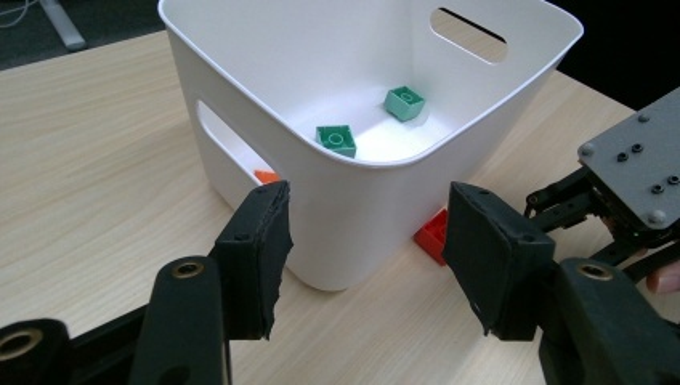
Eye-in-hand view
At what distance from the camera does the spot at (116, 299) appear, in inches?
From the lens, the spot at (116, 299) is about 9 in away.

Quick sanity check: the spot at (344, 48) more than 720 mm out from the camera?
nope

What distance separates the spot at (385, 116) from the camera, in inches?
The range from the camera to the spot at (385, 116) is 15 in.

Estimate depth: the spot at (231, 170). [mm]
In this image, the depth of the spot at (231, 170) is roughly 222 mm.

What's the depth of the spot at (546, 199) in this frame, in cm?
In camera coordinates, the spot at (546, 199) has a depth of 25 cm.

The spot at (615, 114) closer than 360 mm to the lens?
nope

